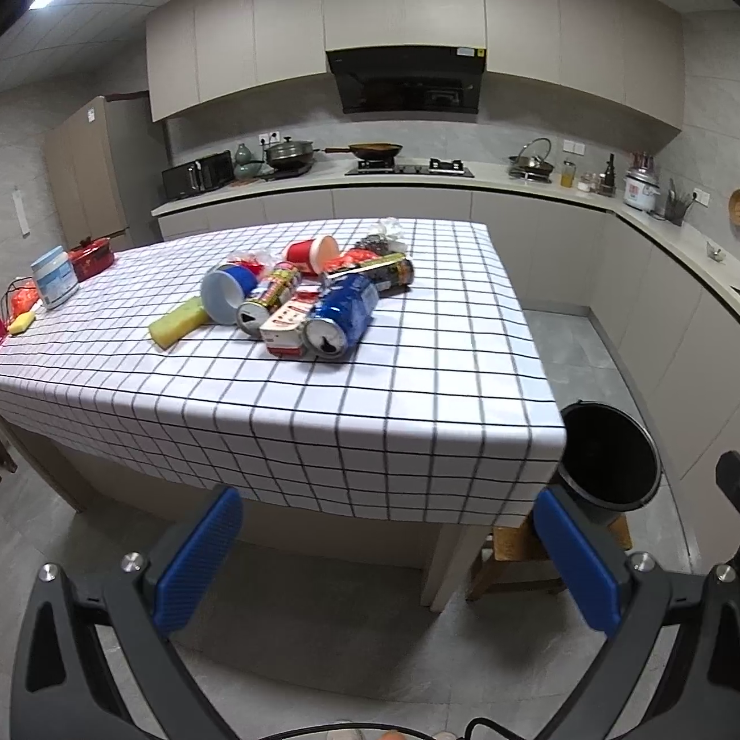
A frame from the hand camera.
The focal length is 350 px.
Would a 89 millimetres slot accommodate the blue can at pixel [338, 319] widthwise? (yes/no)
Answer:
Yes
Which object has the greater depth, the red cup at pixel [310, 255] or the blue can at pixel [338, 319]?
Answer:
The red cup
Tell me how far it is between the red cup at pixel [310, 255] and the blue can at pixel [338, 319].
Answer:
201 millimetres
